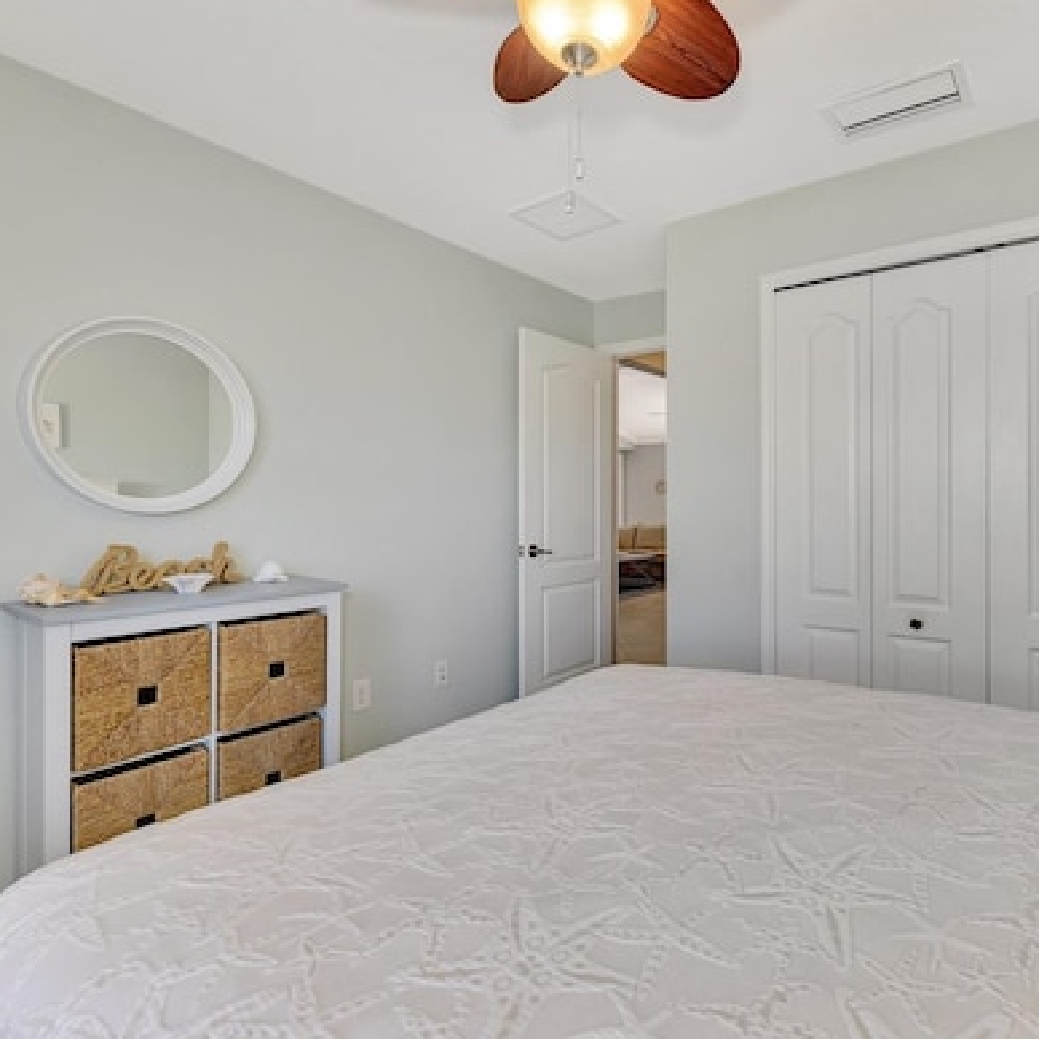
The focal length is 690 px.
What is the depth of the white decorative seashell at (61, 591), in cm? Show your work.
Edges: (21, 586), (95, 599)
Actual size ≈ 20.9 cm
Size in pixels = √((95 − 21)² + (599 − 586)²) = 75 px
Distance from the camera = focal length × actual size ÷ size in pixels = 690 × 20.9 ÷ 75 = 192.3 cm
